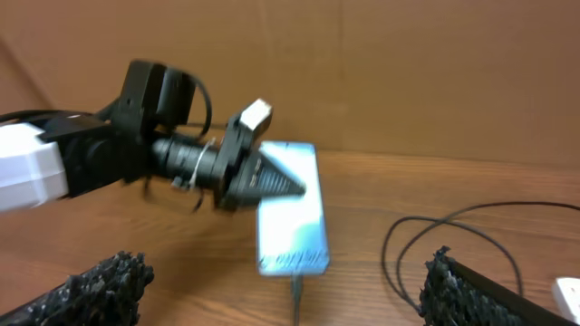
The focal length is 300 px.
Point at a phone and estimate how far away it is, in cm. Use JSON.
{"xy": [293, 244], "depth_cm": 30.1}
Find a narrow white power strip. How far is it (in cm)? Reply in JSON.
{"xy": [565, 295], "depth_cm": 38.1}
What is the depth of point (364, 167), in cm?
62.8
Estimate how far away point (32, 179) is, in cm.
21.5
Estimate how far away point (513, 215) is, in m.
0.498
